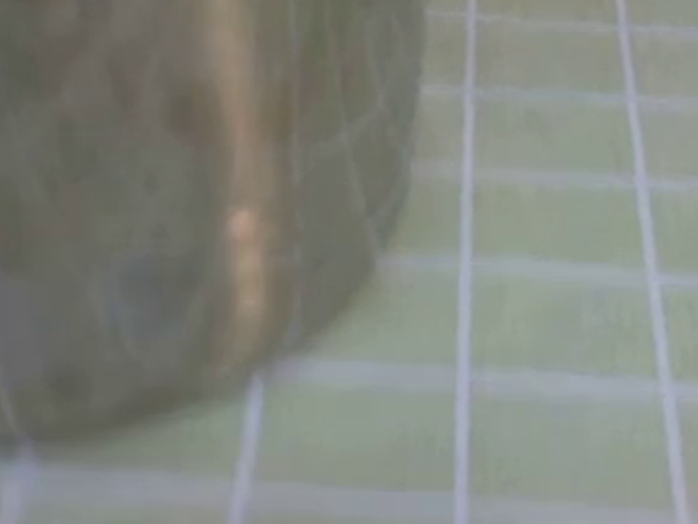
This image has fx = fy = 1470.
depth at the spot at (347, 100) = 315 millimeters
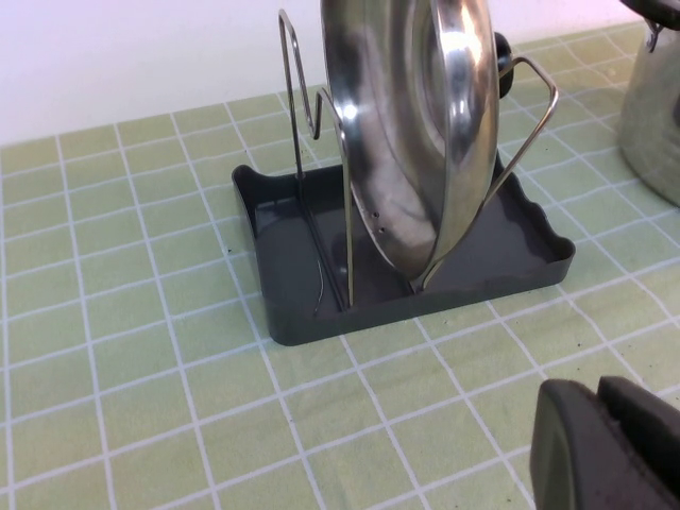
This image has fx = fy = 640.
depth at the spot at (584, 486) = 77 millimeters
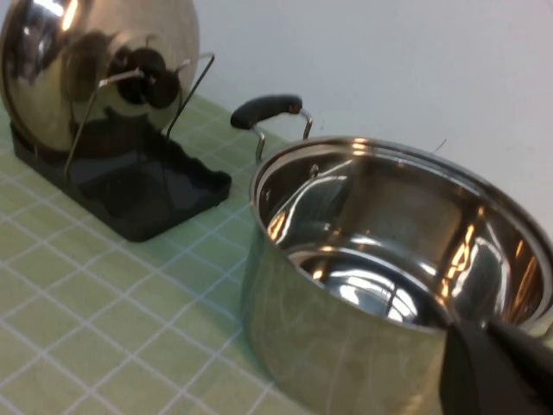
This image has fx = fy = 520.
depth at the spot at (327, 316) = 319 millimeters
